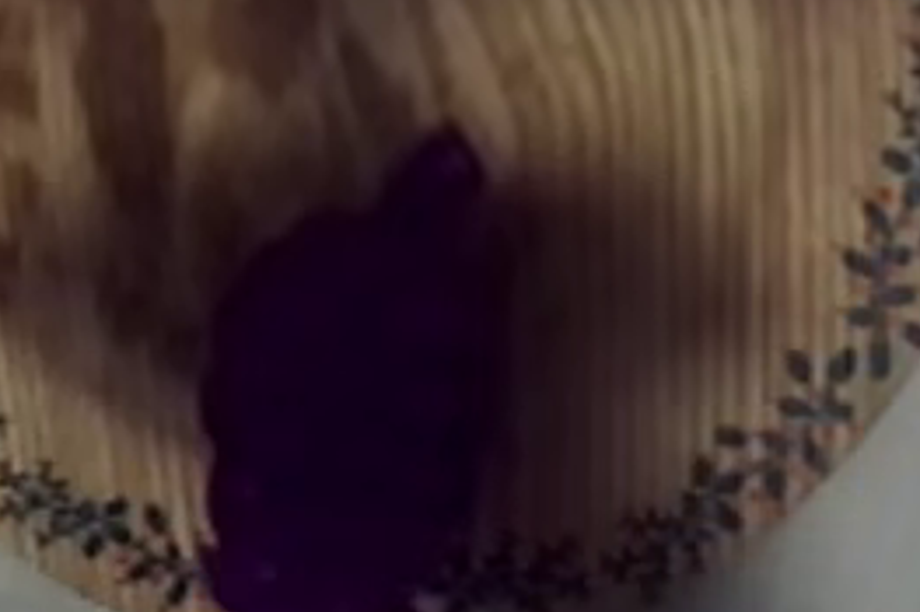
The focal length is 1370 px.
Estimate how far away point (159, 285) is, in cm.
32.4
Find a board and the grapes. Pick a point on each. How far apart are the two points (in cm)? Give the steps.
Board: at (232, 12), depth: about 30.6 cm
Grapes: at (358, 417), depth: about 27.5 cm
Difference in the image plane: about 9.9 cm
Depth difference = 30.6 - 27.5 = 3.1 cm
Distance = sqrt(difference in the image plane^2 + depth difference^2) = sqrt(9.9^2 + 3.1^2) = 10.4 cm
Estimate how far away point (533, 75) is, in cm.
29.7
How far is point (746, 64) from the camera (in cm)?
28.8
